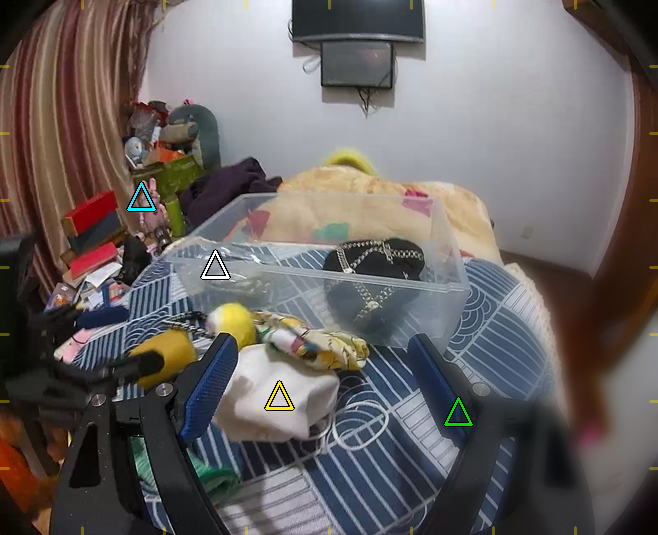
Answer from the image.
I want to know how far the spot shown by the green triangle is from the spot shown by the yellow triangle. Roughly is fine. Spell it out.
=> Nine centimetres
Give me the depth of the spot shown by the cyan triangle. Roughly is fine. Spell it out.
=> Eighty-six centimetres
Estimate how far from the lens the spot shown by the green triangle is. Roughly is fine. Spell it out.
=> Six centimetres
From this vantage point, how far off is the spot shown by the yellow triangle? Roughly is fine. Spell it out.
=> Twelve centimetres
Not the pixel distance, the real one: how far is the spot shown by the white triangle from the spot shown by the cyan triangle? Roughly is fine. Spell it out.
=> One hundred one centimetres
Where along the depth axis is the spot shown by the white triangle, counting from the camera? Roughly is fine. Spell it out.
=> Nineteen centimetres
